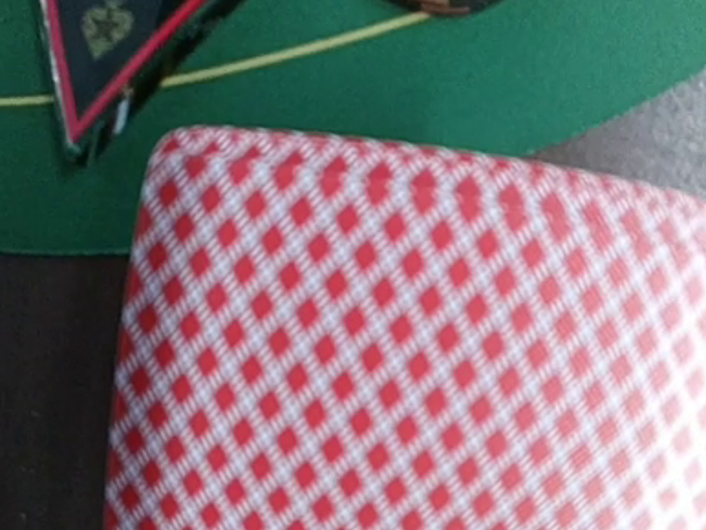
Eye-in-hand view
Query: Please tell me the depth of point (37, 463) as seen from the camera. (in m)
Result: 0.139 metres.
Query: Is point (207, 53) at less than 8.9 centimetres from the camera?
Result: No.
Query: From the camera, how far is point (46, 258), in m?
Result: 0.135 metres.
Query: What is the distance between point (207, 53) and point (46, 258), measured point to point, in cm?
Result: 6.0 centimetres.
